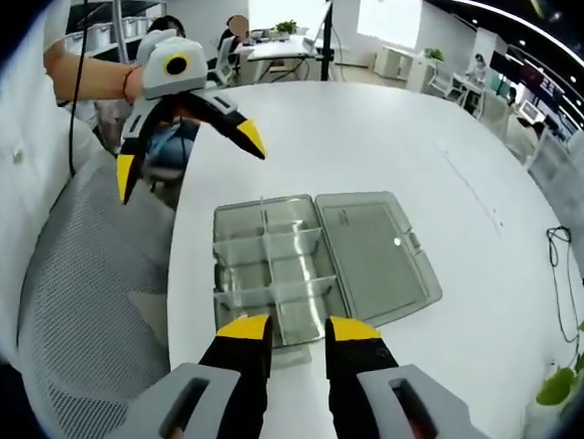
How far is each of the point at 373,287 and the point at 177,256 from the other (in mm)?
242

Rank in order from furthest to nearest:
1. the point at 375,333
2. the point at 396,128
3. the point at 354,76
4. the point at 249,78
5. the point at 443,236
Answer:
the point at 354,76, the point at 249,78, the point at 396,128, the point at 443,236, the point at 375,333

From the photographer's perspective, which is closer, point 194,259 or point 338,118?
point 194,259

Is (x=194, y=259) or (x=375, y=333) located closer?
(x=375, y=333)

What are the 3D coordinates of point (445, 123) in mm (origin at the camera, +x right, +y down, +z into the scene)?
(527, -337, 532)

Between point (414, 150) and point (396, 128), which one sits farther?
point (396, 128)

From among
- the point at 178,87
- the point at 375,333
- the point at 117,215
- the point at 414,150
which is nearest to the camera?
the point at 375,333

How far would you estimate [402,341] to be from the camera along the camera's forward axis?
0.593 ft

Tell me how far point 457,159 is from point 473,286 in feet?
1.146

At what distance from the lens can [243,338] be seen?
0.266 ft

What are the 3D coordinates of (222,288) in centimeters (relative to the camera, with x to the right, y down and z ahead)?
(-6.8, 6.7, 19.1)

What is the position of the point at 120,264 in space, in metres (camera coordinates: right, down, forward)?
(-0.213, 0.054, 0.193)

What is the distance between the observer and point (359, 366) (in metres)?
0.063

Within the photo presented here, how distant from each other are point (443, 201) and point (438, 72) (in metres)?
3.516

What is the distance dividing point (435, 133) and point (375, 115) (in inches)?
7.46

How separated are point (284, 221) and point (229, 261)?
0.279 ft

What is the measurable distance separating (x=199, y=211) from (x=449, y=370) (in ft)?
1.313

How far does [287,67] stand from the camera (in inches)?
116.95

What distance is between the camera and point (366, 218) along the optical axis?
0.251 m

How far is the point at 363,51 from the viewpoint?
341.8 centimetres

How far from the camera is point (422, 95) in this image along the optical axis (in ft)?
2.342

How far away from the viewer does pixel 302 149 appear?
380 millimetres

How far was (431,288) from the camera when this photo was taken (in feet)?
0.622
